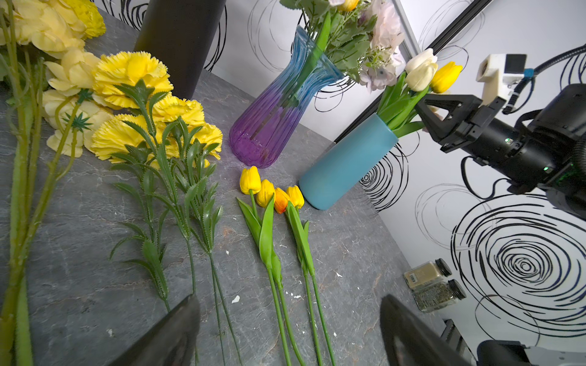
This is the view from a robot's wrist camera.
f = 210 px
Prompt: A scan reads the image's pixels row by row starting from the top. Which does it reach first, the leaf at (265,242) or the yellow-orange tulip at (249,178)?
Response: the yellow-orange tulip

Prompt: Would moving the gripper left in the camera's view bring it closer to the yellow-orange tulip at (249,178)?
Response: yes

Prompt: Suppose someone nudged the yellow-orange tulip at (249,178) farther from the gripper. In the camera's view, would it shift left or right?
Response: left

